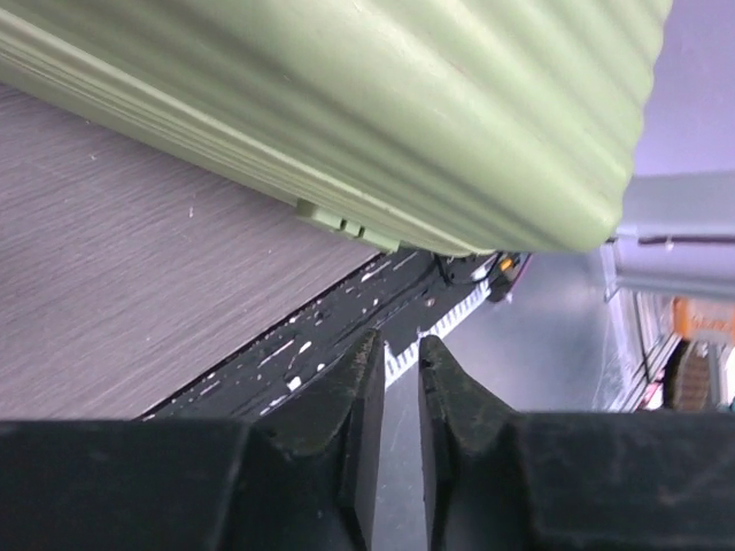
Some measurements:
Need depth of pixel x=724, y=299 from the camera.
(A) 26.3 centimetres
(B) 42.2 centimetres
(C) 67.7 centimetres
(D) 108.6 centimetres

C

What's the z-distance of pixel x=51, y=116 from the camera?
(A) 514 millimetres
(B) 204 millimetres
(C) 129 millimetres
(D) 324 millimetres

D

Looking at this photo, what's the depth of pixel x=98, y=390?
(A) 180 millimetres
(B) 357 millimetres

B

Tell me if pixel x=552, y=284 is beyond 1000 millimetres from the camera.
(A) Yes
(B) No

B

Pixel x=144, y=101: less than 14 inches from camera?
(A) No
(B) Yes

B

